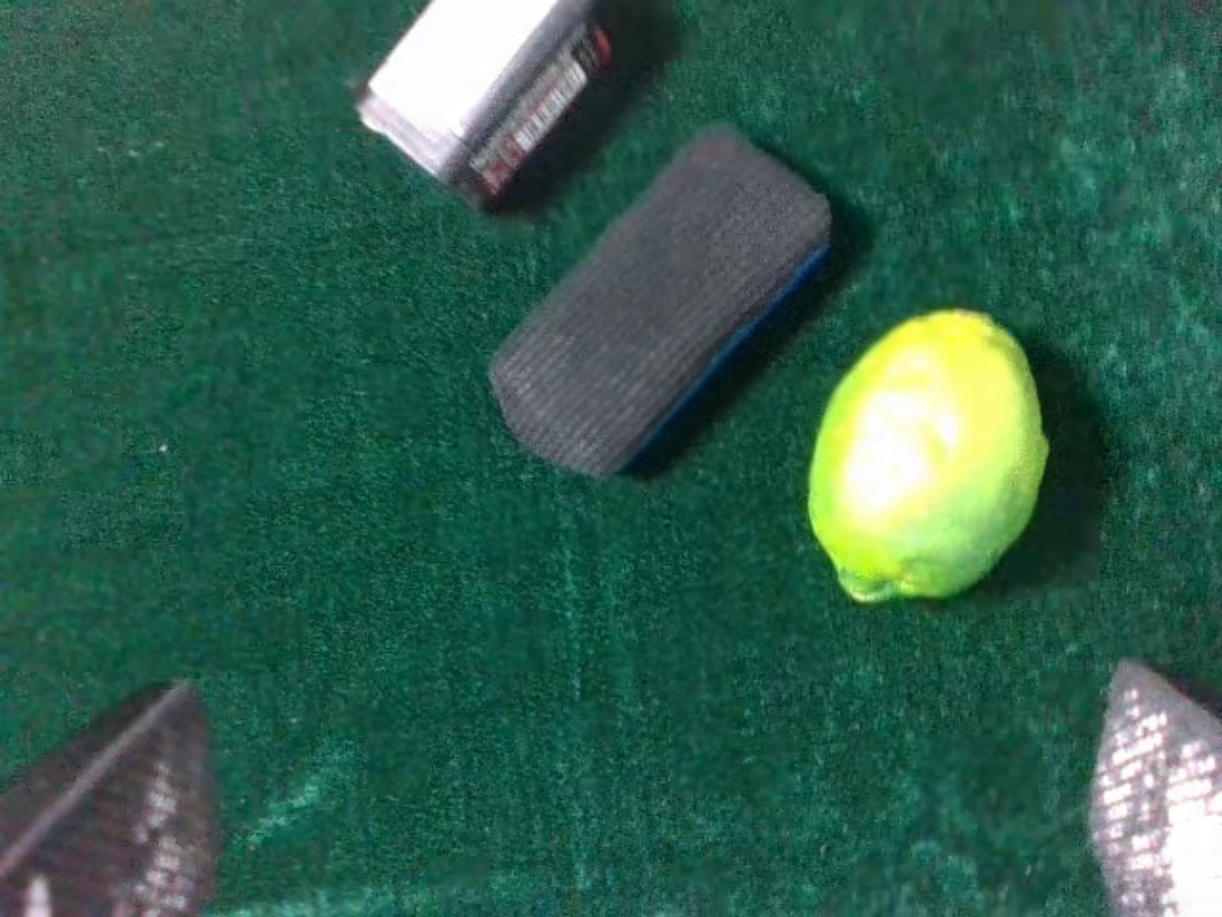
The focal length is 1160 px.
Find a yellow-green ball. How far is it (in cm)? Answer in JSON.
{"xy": [930, 461], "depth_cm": 31.2}
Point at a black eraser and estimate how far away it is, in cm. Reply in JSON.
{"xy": [659, 308], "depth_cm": 36.0}
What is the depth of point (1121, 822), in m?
0.106
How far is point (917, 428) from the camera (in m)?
0.315
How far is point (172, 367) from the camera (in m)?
0.423
